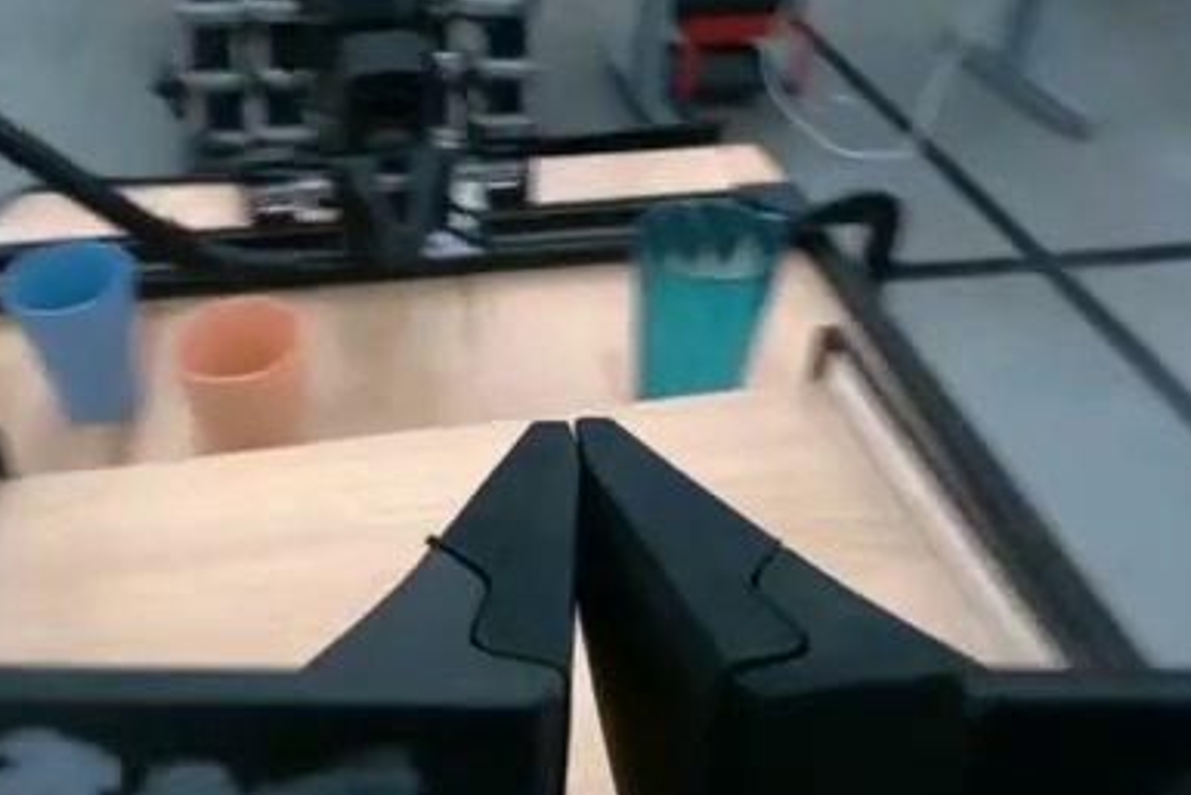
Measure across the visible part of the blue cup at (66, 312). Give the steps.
Actual size ≈ 11.7 cm
Edges: (66, 245), (66, 416)
Size in pixels = 416 - 245 = 171 px
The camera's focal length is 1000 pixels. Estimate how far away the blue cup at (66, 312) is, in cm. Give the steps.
Depth = focal length · actual size / size in pixels = 1000 · 11.7 / 171 = 68.4 cm
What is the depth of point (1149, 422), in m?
1.860
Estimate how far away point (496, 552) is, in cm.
7.2
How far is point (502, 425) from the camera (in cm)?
47.9
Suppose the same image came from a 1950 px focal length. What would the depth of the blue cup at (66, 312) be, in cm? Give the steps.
Depth = focal length · actual size / size in pixels = 1950 · 11.7 / 171 = 133.4 cm
